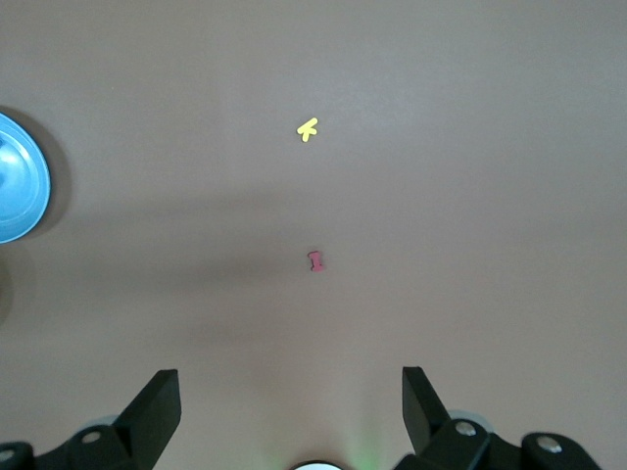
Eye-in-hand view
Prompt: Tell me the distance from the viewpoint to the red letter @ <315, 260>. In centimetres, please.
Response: 60.9

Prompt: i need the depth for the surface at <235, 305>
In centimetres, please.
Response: 62.3

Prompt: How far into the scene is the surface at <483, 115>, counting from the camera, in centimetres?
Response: 57.0

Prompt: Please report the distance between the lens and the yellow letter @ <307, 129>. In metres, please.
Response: 0.560

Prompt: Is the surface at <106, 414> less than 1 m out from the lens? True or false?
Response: True.

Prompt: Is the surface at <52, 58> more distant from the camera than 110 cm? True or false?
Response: False.

